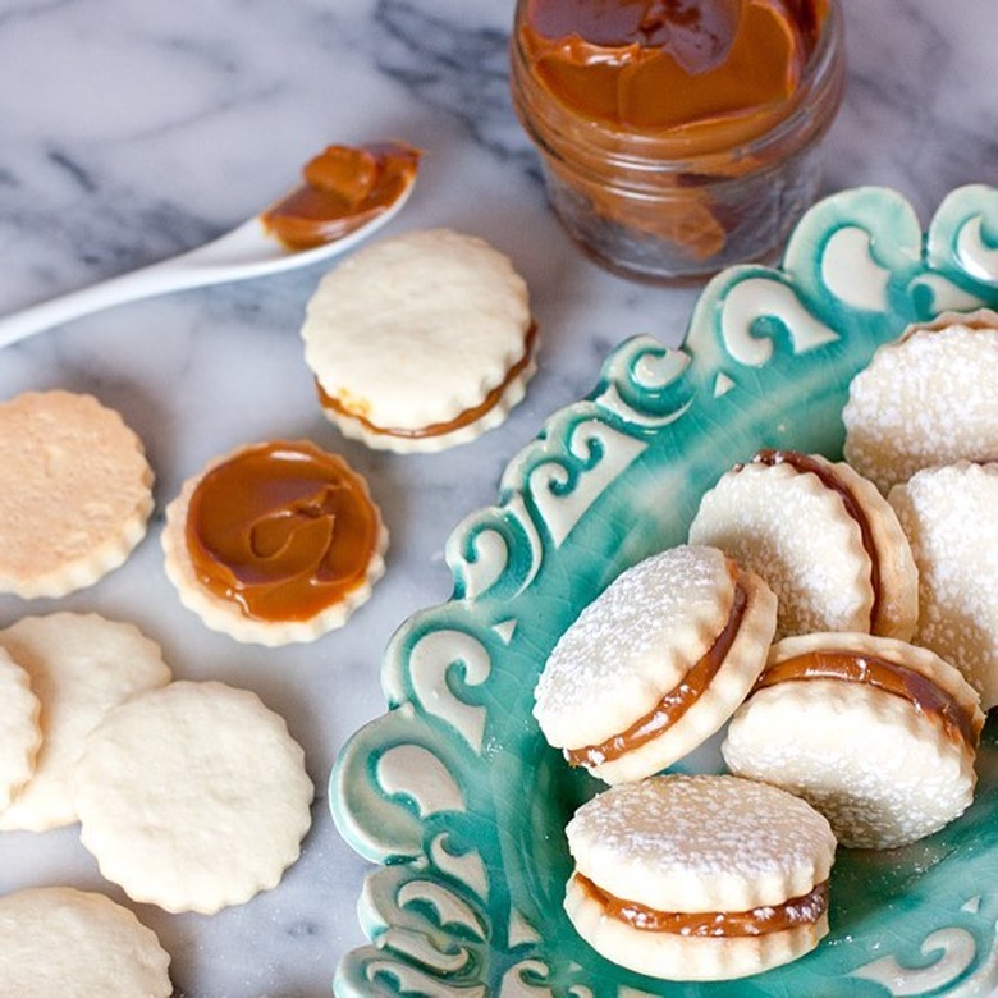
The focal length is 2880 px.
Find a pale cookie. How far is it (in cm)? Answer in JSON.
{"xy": [700, 875], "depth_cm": 55.6}
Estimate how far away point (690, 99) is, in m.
0.657
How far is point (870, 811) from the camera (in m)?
0.583
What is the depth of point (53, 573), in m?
0.690
